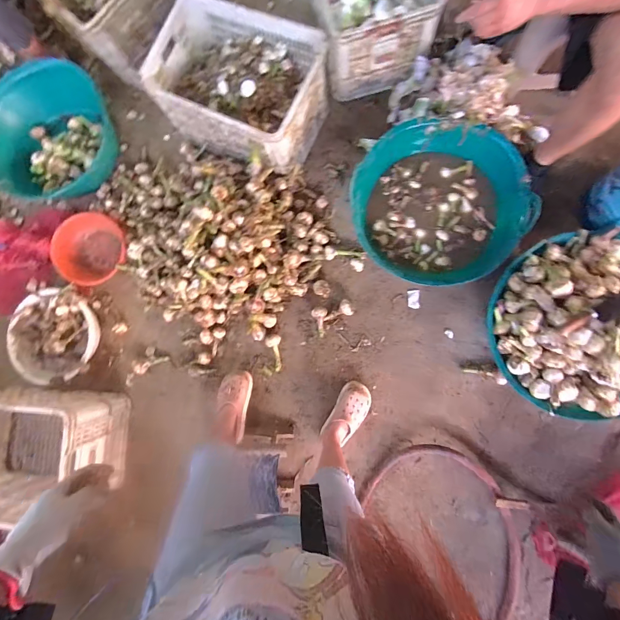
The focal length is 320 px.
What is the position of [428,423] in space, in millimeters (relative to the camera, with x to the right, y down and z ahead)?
(447, 426, 1198)

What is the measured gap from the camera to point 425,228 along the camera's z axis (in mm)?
1156

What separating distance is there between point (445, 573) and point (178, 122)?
194.9 cm

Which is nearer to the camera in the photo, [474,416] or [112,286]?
[474,416]

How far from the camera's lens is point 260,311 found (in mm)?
1203

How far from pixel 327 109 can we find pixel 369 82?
0.191 meters

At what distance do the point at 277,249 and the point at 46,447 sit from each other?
1299mm

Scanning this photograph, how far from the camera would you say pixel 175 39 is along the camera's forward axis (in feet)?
3.722

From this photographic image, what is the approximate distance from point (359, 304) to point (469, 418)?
1.967 ft

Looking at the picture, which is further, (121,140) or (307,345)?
(121,140)

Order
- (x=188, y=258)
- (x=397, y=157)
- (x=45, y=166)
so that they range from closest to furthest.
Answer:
1. (x=188, y=258)
2. (x=397, y=157)
3. (x=45, y=166)

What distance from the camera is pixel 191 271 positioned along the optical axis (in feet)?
3.549

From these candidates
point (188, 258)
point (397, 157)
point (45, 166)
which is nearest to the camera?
point (188, 258)

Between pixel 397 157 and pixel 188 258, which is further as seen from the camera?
pixel 397 157

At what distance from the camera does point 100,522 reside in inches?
51.55

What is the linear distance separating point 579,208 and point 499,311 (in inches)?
27.64

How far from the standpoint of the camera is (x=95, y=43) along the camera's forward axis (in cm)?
121.4

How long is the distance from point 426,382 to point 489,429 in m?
0.278

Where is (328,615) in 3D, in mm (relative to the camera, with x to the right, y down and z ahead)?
(12, 208, 217)

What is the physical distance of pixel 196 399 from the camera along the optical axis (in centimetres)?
127.0

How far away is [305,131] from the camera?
122.3cm

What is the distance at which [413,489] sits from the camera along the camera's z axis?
1.212 metres

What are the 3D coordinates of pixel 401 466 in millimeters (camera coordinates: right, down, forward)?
(343, 588, 1202)
